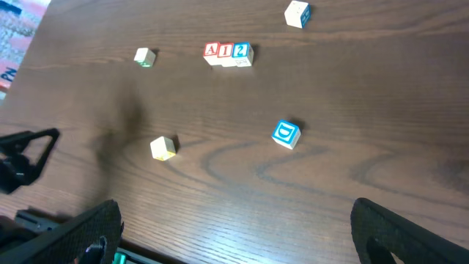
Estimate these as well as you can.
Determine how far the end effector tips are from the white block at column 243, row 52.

0.361 m

